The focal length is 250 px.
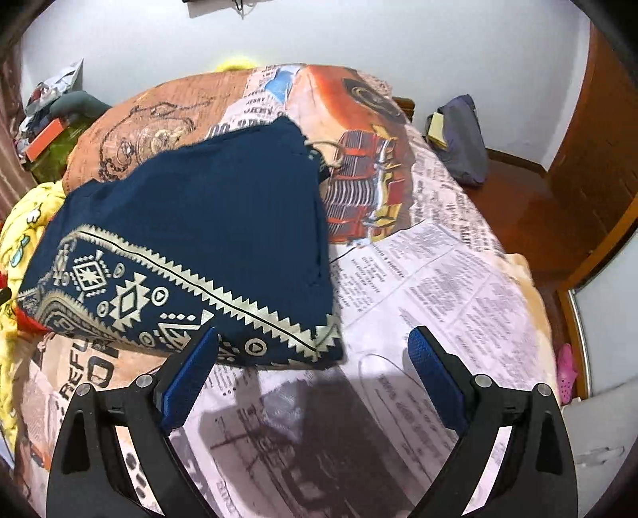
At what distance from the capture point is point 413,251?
196mm

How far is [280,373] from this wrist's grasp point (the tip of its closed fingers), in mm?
38

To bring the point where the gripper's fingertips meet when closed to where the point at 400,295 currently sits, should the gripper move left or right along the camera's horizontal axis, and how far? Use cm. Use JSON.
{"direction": "right", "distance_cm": 6.2}

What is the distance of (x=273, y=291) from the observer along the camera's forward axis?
13.3 cm

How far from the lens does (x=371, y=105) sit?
0.391 meters

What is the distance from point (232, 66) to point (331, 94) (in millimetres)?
935

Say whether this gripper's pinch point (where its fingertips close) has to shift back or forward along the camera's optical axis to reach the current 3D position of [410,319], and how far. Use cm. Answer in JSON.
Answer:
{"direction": "forward", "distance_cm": 2.4}

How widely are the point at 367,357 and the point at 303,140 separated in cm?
19.3

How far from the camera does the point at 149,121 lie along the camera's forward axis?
1.188 feet

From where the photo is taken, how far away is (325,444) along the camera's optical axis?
0.113m

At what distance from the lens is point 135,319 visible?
0.121 meters

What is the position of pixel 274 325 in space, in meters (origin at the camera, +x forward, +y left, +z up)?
(0.123, 0.019, -0.032)

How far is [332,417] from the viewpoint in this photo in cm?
12.3

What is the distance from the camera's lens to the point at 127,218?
5.81 inches

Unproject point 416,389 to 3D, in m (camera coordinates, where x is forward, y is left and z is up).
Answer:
(0.126, -0.064, -0.076)

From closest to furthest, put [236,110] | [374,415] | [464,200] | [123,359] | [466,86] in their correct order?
[374,415] < [123,359] < [464,200] < [236,110] < [466,86]

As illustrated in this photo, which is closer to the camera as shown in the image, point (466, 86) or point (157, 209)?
point (157, 209)

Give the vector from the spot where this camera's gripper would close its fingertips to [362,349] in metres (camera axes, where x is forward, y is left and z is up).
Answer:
(0.017, -0.031, -0.017)

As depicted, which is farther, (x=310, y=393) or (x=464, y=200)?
(x=464, y=200)

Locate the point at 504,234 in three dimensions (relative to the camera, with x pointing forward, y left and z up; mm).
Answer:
(863, -881, 133)

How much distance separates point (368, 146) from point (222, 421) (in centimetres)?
36.6

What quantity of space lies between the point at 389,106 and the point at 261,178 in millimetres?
405

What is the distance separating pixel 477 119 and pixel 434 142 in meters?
0.309

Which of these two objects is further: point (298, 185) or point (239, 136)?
point (239, 136)

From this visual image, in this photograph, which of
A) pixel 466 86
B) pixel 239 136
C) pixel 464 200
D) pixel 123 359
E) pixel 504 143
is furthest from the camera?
pixel 504 143

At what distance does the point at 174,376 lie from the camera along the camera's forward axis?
0.227 feet

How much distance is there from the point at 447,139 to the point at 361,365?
1.235 m
